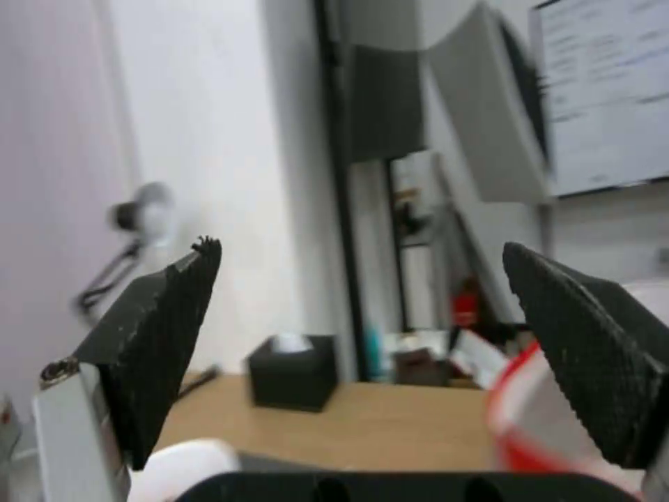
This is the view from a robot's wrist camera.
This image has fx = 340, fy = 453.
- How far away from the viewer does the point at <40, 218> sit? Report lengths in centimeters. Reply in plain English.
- The point at <40, 218> sits 122.9 centimeters from the camera.
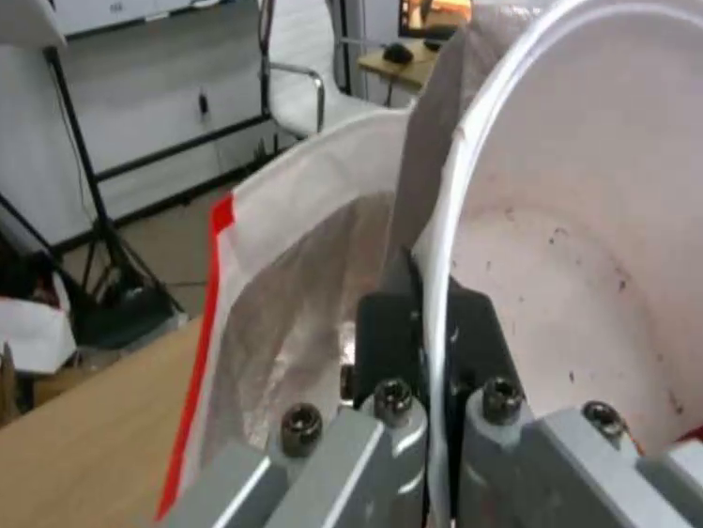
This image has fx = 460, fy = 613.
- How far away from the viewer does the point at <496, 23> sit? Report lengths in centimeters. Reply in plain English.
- The point at <496, 23> sits 24.6 centimeters from the camera.
